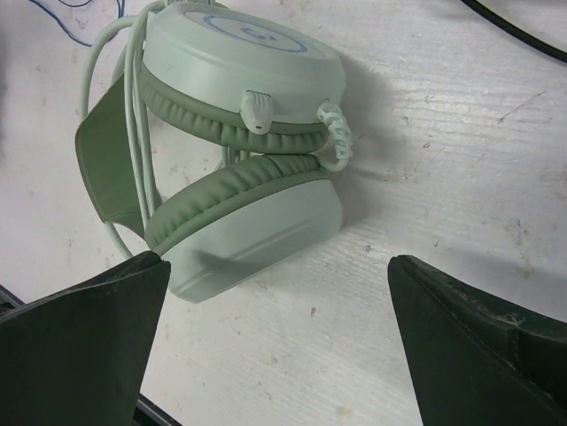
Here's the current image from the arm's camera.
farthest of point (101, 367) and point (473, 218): point (473, 218)
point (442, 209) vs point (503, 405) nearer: point (503, 405)
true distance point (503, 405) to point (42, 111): 45.0 centimetres
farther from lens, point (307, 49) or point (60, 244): point (60, 244)
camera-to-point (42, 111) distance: 38.9 centimetres
